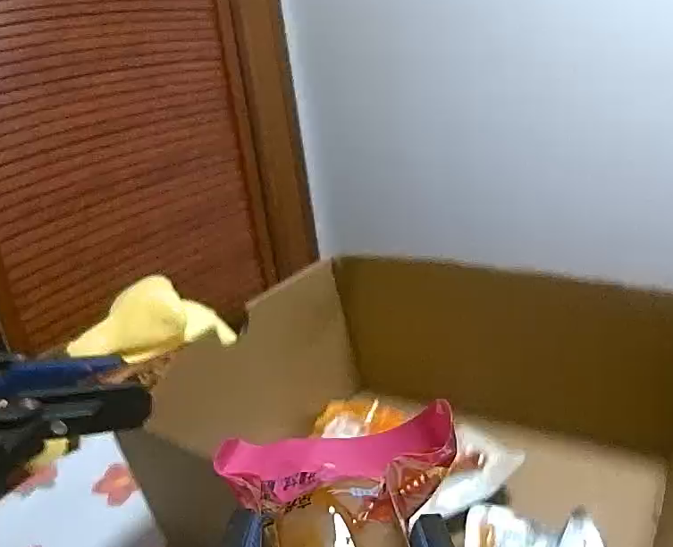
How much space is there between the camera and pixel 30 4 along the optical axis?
2.611 ft

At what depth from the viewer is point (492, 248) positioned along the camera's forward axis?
211.7cm

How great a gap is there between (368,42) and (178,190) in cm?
126.4

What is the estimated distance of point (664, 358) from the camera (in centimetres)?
31.3

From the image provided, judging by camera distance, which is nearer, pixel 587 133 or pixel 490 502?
pixel 490 502

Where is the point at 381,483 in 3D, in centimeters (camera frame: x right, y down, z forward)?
(1.0, 4.5, 11.3)

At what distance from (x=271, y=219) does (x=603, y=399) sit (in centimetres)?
112.0

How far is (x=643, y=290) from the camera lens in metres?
0.312

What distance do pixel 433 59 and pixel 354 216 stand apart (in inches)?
30.20

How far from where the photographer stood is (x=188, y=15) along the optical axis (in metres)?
1.115

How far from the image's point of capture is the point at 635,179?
5.669 feet

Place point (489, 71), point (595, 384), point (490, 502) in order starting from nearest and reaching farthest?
point (490, 502), point (595, 384), point (489, 71)

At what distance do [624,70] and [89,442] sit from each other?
188.6cm

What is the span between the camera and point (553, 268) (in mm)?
2003

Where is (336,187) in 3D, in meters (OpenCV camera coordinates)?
(0.000, -0.376, 2.375)

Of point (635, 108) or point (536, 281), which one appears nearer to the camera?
point (536, 281)

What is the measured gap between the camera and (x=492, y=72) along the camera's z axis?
186.5 centimetres

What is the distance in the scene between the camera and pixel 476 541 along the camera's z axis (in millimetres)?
243

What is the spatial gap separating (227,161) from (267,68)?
3.322 feet

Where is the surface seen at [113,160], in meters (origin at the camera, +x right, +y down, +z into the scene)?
(-0.425, -0.233, 0.996)

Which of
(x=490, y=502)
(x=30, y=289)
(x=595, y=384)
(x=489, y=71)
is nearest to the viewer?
(x=490, y=502)

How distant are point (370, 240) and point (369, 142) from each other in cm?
43.2

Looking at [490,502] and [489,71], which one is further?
[489,71]
